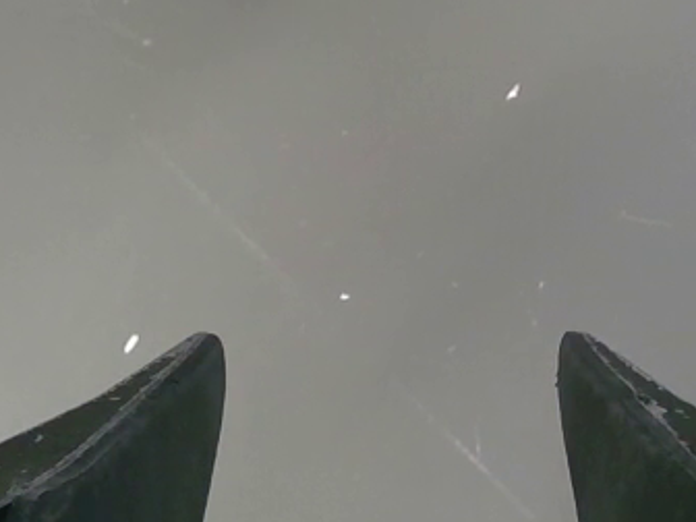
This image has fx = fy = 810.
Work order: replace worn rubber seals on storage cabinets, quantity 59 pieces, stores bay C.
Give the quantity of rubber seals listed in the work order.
59 pieces
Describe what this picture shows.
Two dark gripper fingers reach in from the bottom corners over an otherwise empty grey surface with a few white flecks and faint scratches.
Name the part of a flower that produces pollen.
The anther
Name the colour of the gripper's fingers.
Very dark grey, almost black
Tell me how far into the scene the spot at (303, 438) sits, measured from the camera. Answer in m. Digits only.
0.340
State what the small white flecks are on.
The small white flecks are on a plain grey surface.
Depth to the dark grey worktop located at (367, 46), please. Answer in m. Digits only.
0.324
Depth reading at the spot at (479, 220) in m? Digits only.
0.327
